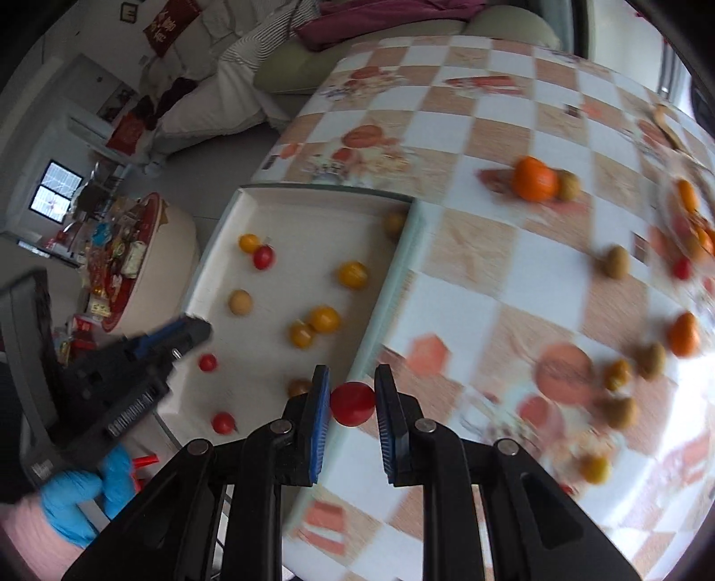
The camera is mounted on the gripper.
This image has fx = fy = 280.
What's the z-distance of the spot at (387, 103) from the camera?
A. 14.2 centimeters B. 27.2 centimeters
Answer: B. 27.2 centimeters
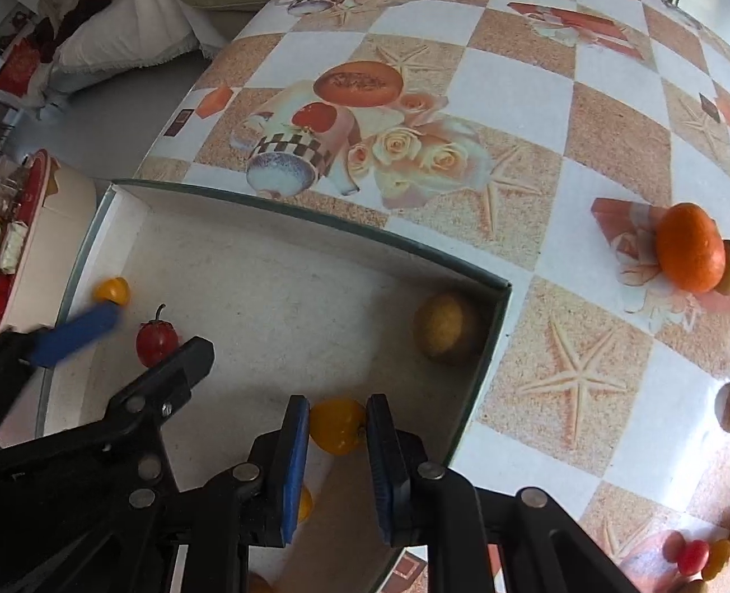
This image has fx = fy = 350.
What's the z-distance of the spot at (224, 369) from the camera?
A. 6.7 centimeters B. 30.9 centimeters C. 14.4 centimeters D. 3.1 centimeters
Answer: C. 14.4 centimeters
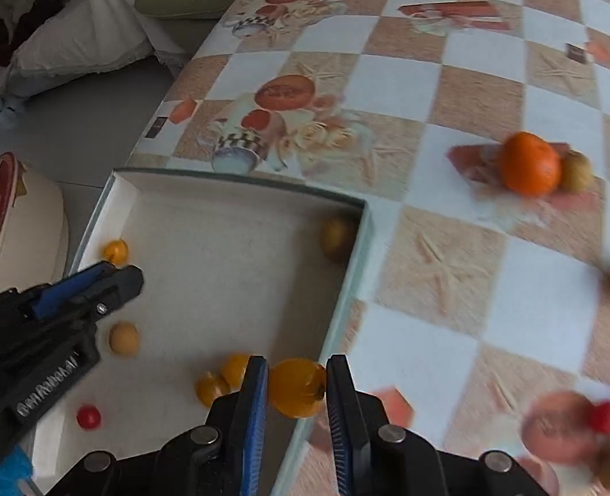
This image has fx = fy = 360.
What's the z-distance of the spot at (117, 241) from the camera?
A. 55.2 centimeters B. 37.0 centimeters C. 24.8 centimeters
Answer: C. 24.8 centimeters
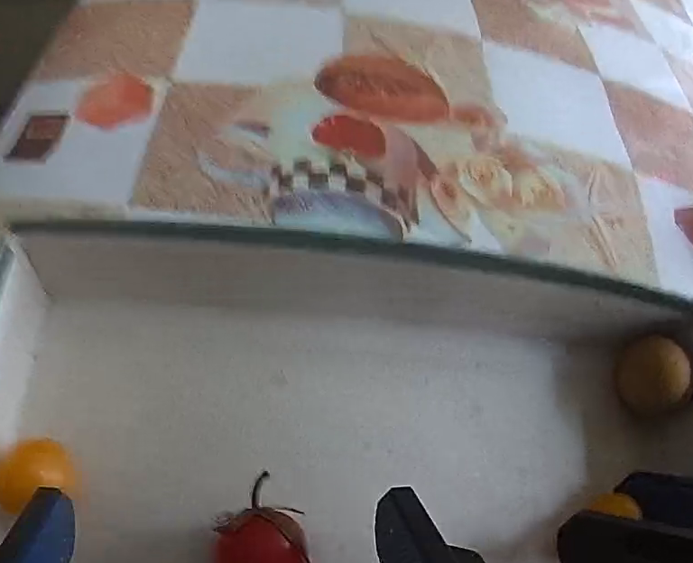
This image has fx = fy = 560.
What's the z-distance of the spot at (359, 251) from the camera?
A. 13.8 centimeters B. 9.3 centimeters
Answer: A. 13.8 centimeters
